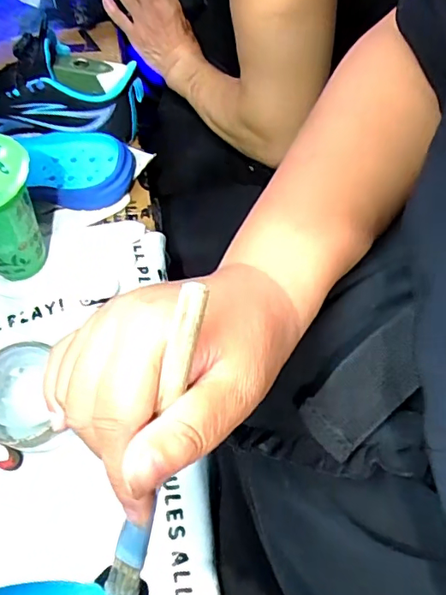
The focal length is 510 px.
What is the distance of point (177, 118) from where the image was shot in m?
0.739

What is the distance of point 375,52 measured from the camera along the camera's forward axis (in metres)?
0.308

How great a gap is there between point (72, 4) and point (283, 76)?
350 mm

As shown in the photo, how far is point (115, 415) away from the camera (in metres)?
0.191

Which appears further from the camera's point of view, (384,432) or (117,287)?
(117,287)

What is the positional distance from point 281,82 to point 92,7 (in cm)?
32.8

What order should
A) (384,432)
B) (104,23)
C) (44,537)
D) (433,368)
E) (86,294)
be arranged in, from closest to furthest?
(433,368) < (384,432) < (44,537) < (86,294) < (104,23)

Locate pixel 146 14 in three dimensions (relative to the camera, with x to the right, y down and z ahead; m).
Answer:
(-0.103, -0.383, 0.658)

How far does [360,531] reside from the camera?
0.811 ft

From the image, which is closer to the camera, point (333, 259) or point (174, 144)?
point (333, 259)

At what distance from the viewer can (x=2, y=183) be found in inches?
15.79

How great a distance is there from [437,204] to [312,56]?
0.336 m

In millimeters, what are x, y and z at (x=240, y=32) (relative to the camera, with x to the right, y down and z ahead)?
(18, -266, 492)

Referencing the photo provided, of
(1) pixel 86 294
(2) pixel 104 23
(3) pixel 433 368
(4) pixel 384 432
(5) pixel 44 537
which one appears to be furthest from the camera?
(2) pixel 104 23

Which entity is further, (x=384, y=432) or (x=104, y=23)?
(x=104, y=23)

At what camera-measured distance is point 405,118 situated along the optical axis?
0.920ft

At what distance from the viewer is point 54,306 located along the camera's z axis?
499 mm

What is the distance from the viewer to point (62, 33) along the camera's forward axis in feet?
2.231

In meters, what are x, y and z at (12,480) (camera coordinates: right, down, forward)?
(-0.176, 0.152, 0.429)

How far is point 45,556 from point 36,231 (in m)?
0.276

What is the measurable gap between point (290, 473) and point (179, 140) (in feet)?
1.848

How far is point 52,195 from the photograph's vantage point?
520 mm

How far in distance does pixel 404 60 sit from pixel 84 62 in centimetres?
35.3
